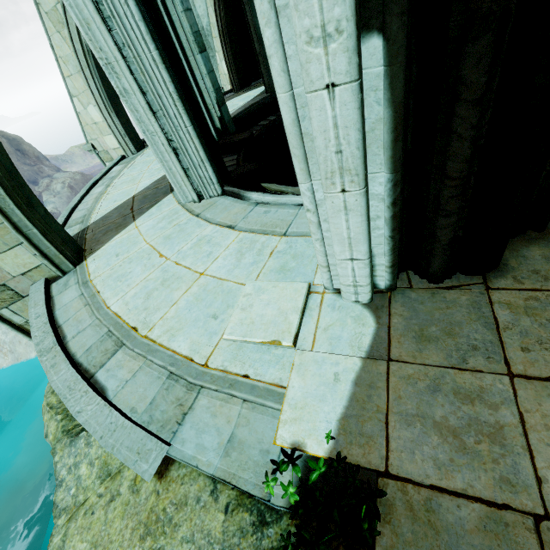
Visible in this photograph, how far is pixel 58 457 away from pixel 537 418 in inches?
190

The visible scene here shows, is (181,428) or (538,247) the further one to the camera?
(538,247)

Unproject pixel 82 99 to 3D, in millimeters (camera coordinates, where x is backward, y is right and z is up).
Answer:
(-8352, -5833, 5337)

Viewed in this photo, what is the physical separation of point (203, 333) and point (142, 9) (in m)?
4.23

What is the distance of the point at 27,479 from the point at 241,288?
32.9 m

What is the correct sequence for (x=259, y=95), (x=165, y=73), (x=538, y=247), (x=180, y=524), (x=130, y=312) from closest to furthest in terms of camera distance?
(x=180, y=524)
(x=538, y=247)
(x=130, y=312)
(x=165, y=73)
(x=259, y=95)

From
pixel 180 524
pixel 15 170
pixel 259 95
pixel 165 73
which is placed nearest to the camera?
pixel 180 524

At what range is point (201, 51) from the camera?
6.73 m

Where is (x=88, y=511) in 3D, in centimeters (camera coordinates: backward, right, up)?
(-228, -155, -196)

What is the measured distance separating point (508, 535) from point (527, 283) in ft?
6.11

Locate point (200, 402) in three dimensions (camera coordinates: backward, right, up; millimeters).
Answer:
(-2502, -676, -1161)

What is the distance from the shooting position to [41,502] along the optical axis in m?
22.1

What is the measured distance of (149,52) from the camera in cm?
380

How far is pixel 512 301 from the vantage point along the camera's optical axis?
2303 mm

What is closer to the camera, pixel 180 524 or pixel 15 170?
pixel 180 524

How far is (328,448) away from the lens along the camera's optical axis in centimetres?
196

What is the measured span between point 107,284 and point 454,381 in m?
4.56

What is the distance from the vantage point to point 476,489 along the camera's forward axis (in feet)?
5.29

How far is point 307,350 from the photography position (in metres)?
2.56

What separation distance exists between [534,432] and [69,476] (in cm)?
448

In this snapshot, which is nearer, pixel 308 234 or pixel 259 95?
pixel 308 234

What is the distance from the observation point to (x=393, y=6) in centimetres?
129

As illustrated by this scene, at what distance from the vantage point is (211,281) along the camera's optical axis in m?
3.63
